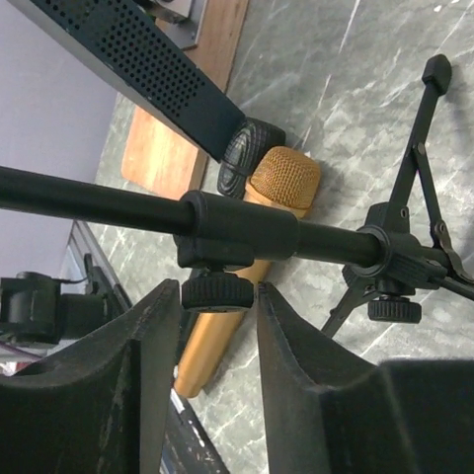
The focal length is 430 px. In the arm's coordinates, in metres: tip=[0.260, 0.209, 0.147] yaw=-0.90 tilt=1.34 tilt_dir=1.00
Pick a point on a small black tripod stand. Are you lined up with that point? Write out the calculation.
Small black tripod stand: at (415, 267)
Spot straight below the gripper: (434, 315)
Offset right in the image ≈ 0.029 m (measured in the arm's xy plane; from this camera angle, the point appears left of the landing spot)
Offset up in the image ≈ 0.013 m
Image right, in the arm's axes = (cos(yaw), sin(yaw)) = (cos(-0.90), sin(-0.90)) = (0.622, -0.783)
Image up, in the arm's axes = (-sin(yaw), cos(yaw)) = (0.783, 0.622)
Move = offset right * image right + offset up * image up = 0.029 * (0.622, -0.783) + 0.013 * (0.783, 0.622) = (0.028, -0.015) m
New position = tip + move = (0.260, 0.209) + (0.028, -0.015) = (0.288, 0.194) m
Length of the move = sqrt(0.028^2 + (-0.015)^2) = 0.032 m
Lined up (within 0.02 m)? 0.032 >= 0.02, so no
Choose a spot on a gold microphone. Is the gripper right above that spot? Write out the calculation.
Gold microphone: at (281, 187)
Spot straight below the gripper: (434, 315)
Offset right in the image ≈ -0.069 m
Offset up in the image ≈ 0.087 m
Image right, in the arm's axes = (cos(yaw), sin(yaw)) = (cos(-0.90), sin(-0.90)) = (0.622, -0.783)
Image up, in the arm's axes = (-sin(yaw), cos(yaw)) = (0.783, 0.622)
Move = offset right * image right + offset up * image up = -0.069 * (0.622, -0.783) + 0.087 * (0.783, 0.622) = (0.025, 0.108) m
New position = tip + move = (0.260, 0.209) + (0.025, 0.108) = (0.285, 0.317) m
Length of the move = sqrt(0.025^2 + 0.108^2) = 0.111 m
Lined up (within 0.02 m)? 0.111 >= 0.02, so no
